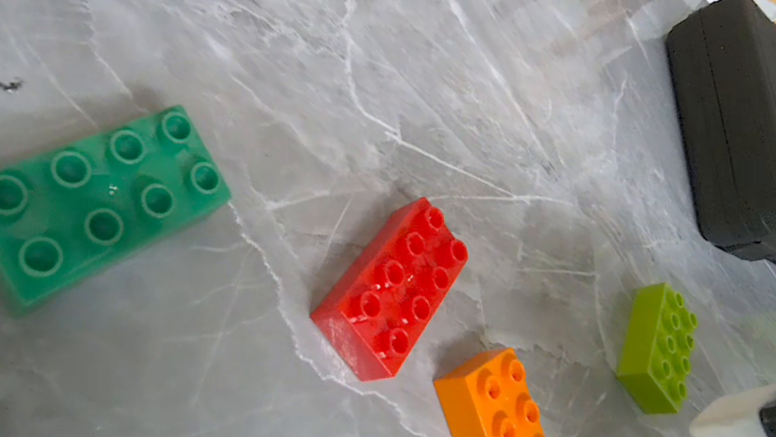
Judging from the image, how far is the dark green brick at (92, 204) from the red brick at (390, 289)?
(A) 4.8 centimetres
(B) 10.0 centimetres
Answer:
B
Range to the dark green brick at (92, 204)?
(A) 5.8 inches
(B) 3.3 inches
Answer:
A
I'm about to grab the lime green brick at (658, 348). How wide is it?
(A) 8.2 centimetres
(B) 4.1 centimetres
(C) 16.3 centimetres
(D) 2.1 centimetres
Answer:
B
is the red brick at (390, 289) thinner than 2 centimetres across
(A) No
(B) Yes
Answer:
A
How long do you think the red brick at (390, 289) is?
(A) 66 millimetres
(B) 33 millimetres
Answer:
A
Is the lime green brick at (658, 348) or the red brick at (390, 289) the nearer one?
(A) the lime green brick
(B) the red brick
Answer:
B
